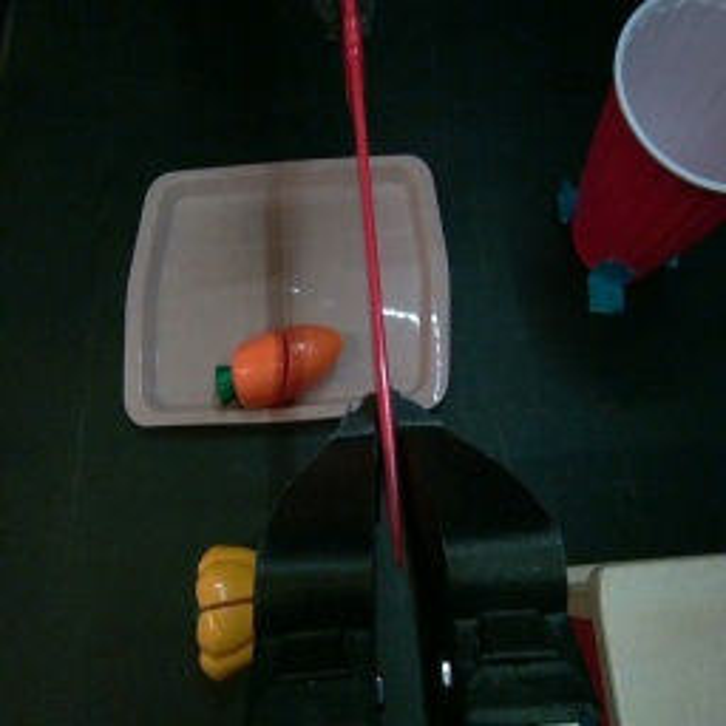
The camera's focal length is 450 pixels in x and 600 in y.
> How far away does pixel <537, 66> sit from the point where this was shot?
Options: 58.3 centimetres | 36.6 centimetres | 92.8 centimetres
36.6 centimetres
> Estimate the camera's range to pixel <287, 222>.
Options: 57.1 centimetres | 32.3 centimetres
32.3 centimetres
> distance pixel <628, 361> and pixel <537, 66>
Options: 20.0 centimetres | 6.9 centimetres | 11.8 centimetres
20.0 centimetres
> Looking at this photo, what's the depth of pixel <185, 387>?
Options: 29.0 centimetres | 6.9 centimetres | 14.1 centimetres | 3.3 centimetres
29.0 centimetres
> Tell me how far into the scene pixel <137, 568> sits, measured from the camera.
Options: 39.4 centimetres | 17.3 centimetres | 26.1 centimetres | 59.3 centimetres
26.1 centimetres
